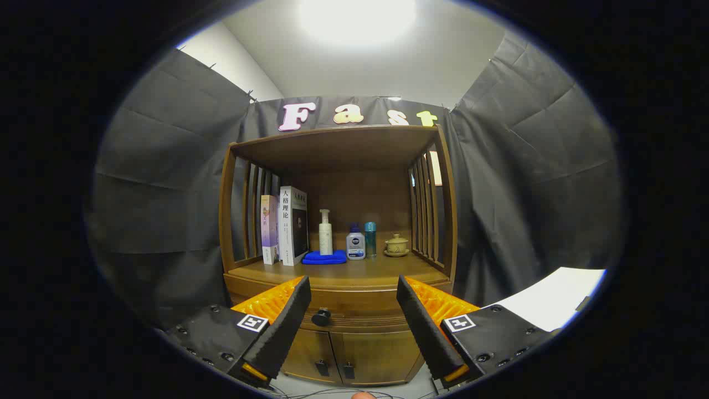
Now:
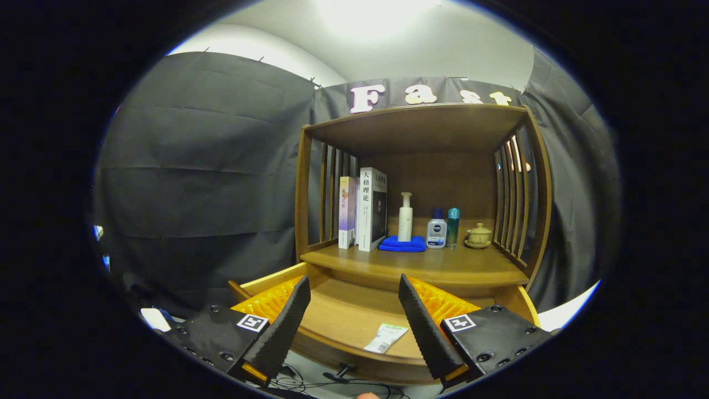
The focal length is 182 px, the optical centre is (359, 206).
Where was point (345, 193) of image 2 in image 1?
[266, 211]
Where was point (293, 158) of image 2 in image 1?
[218, 175]
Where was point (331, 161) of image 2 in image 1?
[253, 179]
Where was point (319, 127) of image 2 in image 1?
[245, 145]
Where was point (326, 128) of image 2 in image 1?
[251, 146]
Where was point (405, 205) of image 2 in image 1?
[324, 221]
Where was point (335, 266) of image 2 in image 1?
[264, 280]
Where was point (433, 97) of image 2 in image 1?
[360, 117]
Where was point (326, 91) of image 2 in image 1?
[260, 106]
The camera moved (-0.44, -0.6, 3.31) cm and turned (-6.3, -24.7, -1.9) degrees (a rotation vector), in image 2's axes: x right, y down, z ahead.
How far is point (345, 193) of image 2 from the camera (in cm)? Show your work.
In image 1: (266, 211)
Lens distortion: too large to triangulate
Depth: about 51.9 cm
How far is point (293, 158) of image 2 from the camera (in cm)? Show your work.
In image 1: (218, 175)
Lens distortion: too large to triangulate
Depth: about 104.4 cm
